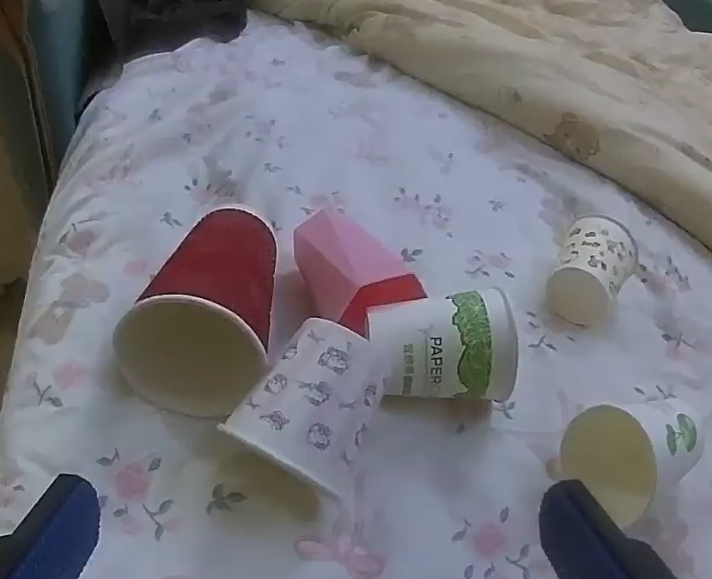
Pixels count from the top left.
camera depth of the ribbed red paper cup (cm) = 25.1
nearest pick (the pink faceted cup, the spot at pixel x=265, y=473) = spot at pixel x=265, y=473
